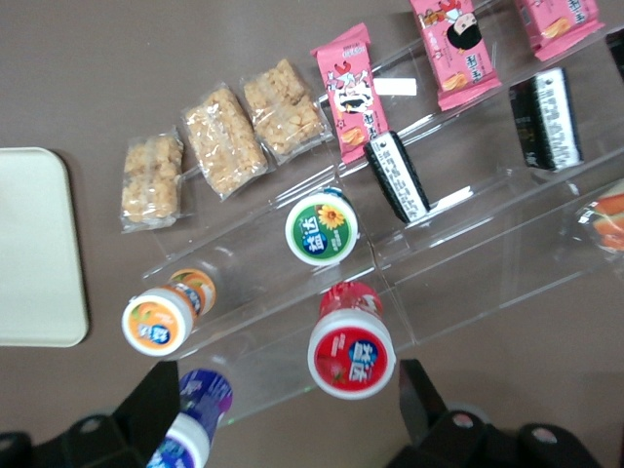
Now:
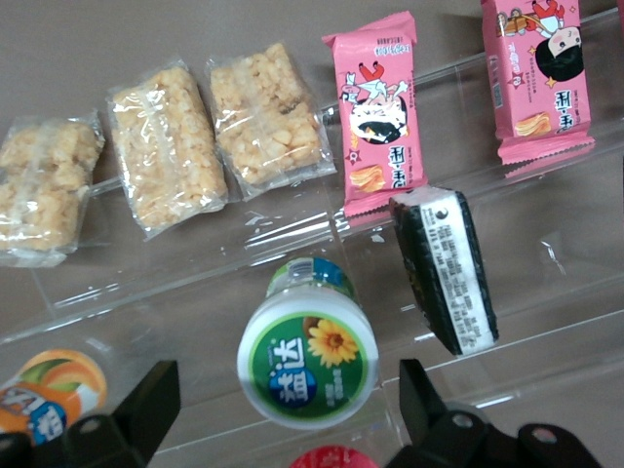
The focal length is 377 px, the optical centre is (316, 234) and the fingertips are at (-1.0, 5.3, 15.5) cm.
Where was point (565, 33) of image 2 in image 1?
[464, 18]
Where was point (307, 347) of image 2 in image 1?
[319, 221]
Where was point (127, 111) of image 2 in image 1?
[195, 122]
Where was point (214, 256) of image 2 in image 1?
[264, 207]
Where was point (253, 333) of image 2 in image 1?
[290, 218]
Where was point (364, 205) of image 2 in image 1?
[354, 154]
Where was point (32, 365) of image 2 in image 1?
[175, 276]
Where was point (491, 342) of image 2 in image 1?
[426, 212]
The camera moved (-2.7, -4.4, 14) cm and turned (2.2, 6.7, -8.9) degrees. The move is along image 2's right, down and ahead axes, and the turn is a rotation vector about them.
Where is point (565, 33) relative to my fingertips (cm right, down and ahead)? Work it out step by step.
Same point in image 1: (464, 18)
Lens distortion: small
With the camera's turn undone = (464, 18) rotated by (-2.2, -6.7, 8.9) degrees = (441, 66)
Disparity in x = 441 - 565 = -124 px
Pixels from centre = 441 - 316 = 125 px
Depth = (focal length * move right - pixels from centre * move ahead) / disparity = (377 * (-2.7) - 125 * 14) / (-124) = (-1017.9 - 1750) / (-124) = -2767.9 / (-124) = 22.3 cm
Right of the camera ≈ 15.0 cm
Down from the camera ≈ -12.1 cm
Offset = (right, down, depth) - fingertips = (15.0, -12.1, 22.3) - (-1.0, 5.3, 15.5) = (16.0, -17.4, 6.8) cm
Between the fingers? no
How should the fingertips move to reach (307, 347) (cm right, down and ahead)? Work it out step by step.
Same point in image 1: (319, 221)
Lens distortion: small
With the camera's turn undone = (319, 221) rotated by (-2.2, -6.7, 8.9) degrees = (276, 233)
Disparity in y = 233 - 347 = -114 px
Pixels from centre = 233 - 234 = -1 px
Depth = (focal length * move down - pixels from centre * move ahead) / disparity = (377 * (-4.4) - (-1) * 14) / (-114) = (-1658.8 - (-14)) / (-114) = -1644.8 / (-114) = 14.4 cm
Right of the camera = (x - centre x) * depth / focal length = (307 - 316) * 14.4 / 377 = -0.3 cm
Down from the camera = (y - centre y) * depth / focal length = (347 - 234) * 14.4 / 377 = 4.3 cm
Offset = (right, down, depth) - fingertips = (-0.3, 4.3, 14.4) - (-1.0, 5.3, 15.5) = (0.7, -1.0, -1.1) cm
Between the fingers? maybe
